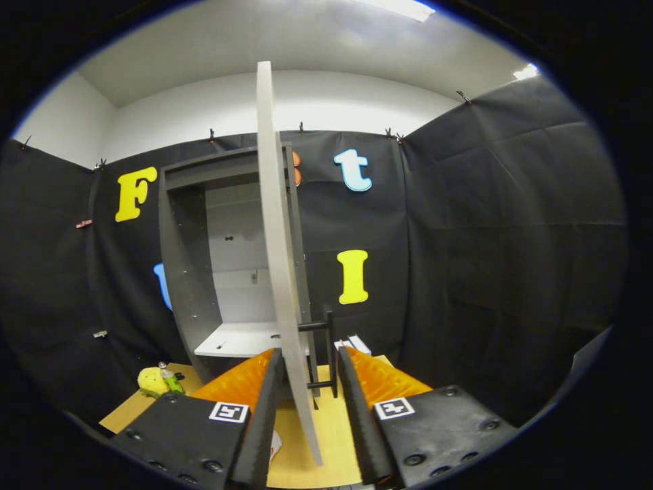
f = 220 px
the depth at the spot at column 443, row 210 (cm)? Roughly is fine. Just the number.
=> 94
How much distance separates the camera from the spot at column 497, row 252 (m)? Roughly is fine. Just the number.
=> 0.67
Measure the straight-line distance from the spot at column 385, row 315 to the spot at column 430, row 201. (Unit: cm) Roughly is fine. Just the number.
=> 71
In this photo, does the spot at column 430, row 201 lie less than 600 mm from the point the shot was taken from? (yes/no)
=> no
